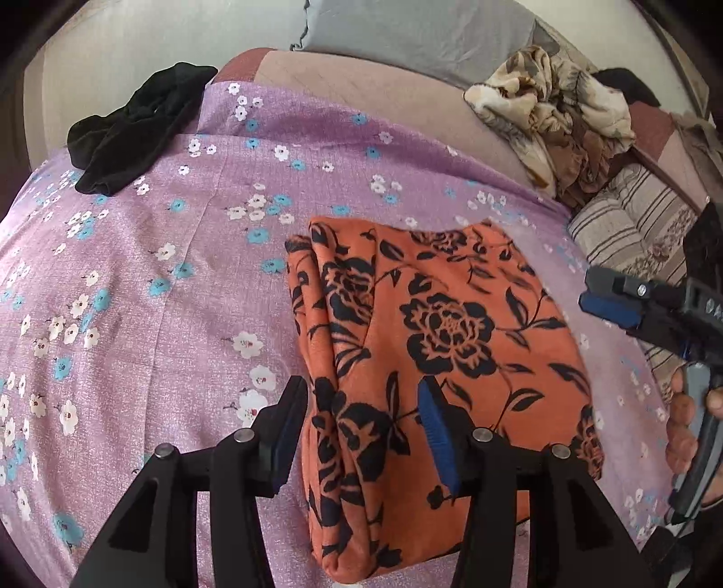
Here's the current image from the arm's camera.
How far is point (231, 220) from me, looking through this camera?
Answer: Along the camera's viewing axis, point (231, 220) is 0.274 m out.
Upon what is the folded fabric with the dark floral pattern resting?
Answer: It is resting on a purple sheet with small white and blue flowers.
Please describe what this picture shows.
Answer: A folded orange cloth with black flowers lies on a purple floral sheet, with black gripper jaws in front of it, a hand holding another gripper at the right, and other fabrics and a cushion behind.
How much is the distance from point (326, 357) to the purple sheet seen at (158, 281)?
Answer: The direct distance between point (326, 357) and the purple sheet seen at (158, 281) works out to 0.185 m.
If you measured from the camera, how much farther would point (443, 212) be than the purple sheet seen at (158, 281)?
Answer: Depth-wise, point (443, 212) exceeds the purple sheet seen at (158, 281) by 0.190 m.
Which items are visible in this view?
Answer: Folded orange cloth, purple floral sheet, black cloth, crumpled beige and brown fabric, striped cushion, grippers, hand
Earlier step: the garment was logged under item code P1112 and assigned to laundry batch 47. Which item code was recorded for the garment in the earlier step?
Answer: P1112
